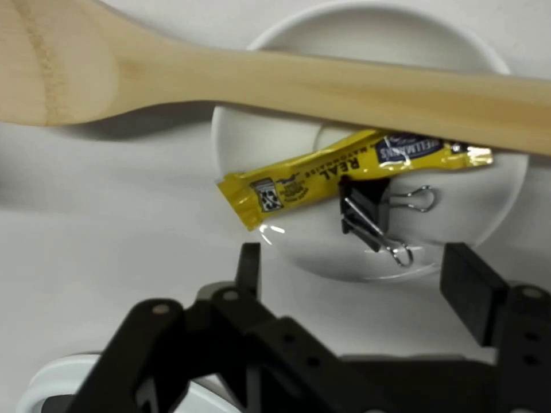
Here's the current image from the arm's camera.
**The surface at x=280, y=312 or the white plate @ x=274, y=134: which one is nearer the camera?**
The white plate @ x=274, y=134

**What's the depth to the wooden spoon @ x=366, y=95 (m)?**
0.141m

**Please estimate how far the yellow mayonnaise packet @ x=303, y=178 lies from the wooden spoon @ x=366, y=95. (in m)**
0.044m

